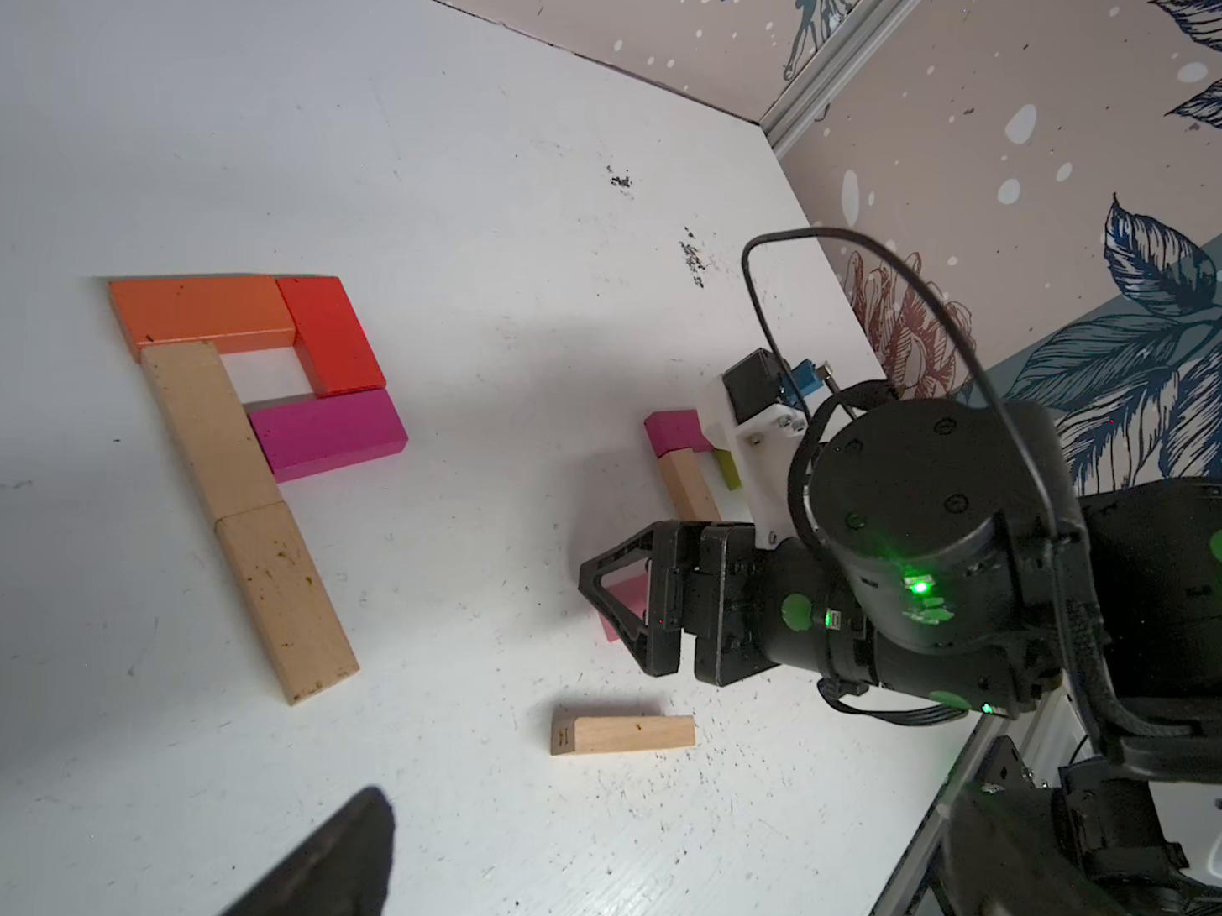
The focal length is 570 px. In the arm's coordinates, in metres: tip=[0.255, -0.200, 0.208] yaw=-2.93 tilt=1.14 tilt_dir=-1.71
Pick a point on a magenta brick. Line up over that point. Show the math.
Magenta brick: at (326, 431)
Going straight down, the gripper lands at: (372, 842)
Gap right in the image ≈ -0.065 m
Gap up in the image ≈ 0.152 m
Image right, in the arm's axes = (cos(yaw), sin(yaw)) = (cos(-2.93), sin(-2.93)) = (-0.978, -0.210)
Image up, in the arm's axes = (-sin(yaw), cos(yaw)) = (0.210, -0.978)
Move = gap right · image right + gap up · image up = -0.065 · (-0.978, -0.210) + 0.152 · (0.210, -0.978) = (0.095, -0.135) m
New position = tip + move = (0.255, -0.200) + (0.095, -0.135) = (0.350, -0.335) m
Distance to move = √(0.095² + (-0.135)²) = 0.165 m
Already lined up (within 0.02 m)? 0.165 ≥ 0.02, so no
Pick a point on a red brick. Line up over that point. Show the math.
Red brick: at (330, 334)
Going straight down, the gripper lands at: (372, 842)
Gap right in the image ≈ -0.078 m
Gap up in the image ≈ 0.201 m
Image right, in the arm's axes = (cos(yaw), sin(yaw)) = (cos(-2.93), sin(-2.93)) = (-0.978, -0.210)
Image up, in the arm's axes = (-sin(yaw), cos(yaw)) = (0.210, -0.978)
Move = gap right · image right + gap up · image up = -0.078 · (-0.978, -0.210) + 0.201 · (0.210, -0.978) = (0.118, -0.180) m
New position = tip + move = (0.255, -0.200) + (0.118, -0.180) = (0.373, -0.380) m
Distance to move = √(0.118² + (-0.180)²) = 0.215 m
Already lined up (within 0.02 m)? 0.215 ≥ 0.02, so no
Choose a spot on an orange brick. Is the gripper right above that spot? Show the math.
Orange brick: at (201, 311)
Going straight down, the gripper lands at: (372, 842)
Gap right in the image ≈ -0.124 m
Gap up in the image ≈ 0.186 m
Image right, in the arm's axes = (cos(yaw), sin(yaw)) = (cos(-2.93), sin(-2.93)) = (-0.978, -0.210)
Image up, in the arm's axes = (-sin(yaw), cos(yaw)) = (0.210, -0.978)
Move = gap right · image right + gap up · image up = -0.124 · (-0.978, -0.210) + 0.186 · (0.210, -0.978) = (0.160, -0.156) m
New position = tip + move = (0.255, -0.200) + (0.160, -0.156) = (0.415, -0.356) m
Distance to move = √(0.160² + (-0.156)²) = 0.223 m
Lined up (within 0.02 m)? 0.223 ≥ 0.02, so no
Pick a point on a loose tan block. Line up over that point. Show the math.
Loose tan block: at (623, 732)
Going straight down, the gripper lands at: (372, 842)
Gap right in the image ≈ 0.101 m
Gap up in the image ≈ 0.047 m
Image right, in the arm's axes = (cos(yaw), sin(yaw)) = (cos(-2.93), sin(-2.93)) = (-0.978, -0.210)
Image up, in the arm's axes = (-sin(yaw), cos(yaw)) = (0.210, -0.978)
Move = gap right · image right + gap up · image up = 0.101 · (-0.978, -0.210) + 0.047 · (0.210, -0.978) = (-0.089, -0.067) m
New position = tip + move = (0.255, -0.200) + (-0.089, -0.067) = (0.166, -0.267) m
Distance to move = √((-0.089)² + (-0.067)²) = 0.111 m
Already lined up (within 0.02 m)? 0.111 ≥ 0.02, so no
